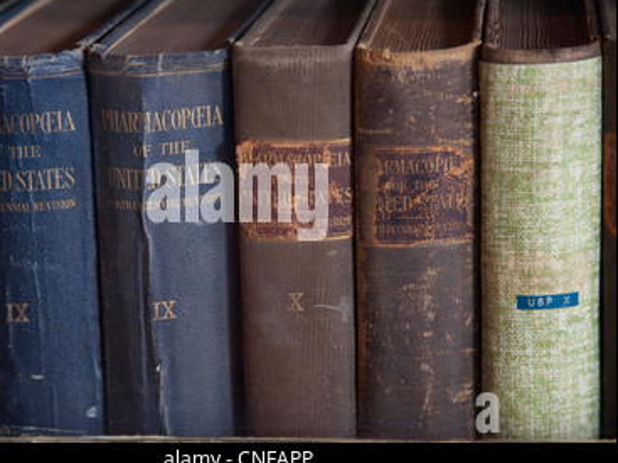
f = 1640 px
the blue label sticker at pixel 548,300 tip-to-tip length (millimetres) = 37
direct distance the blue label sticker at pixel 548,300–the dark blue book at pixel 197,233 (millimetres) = 217
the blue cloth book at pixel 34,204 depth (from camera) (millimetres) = 1000
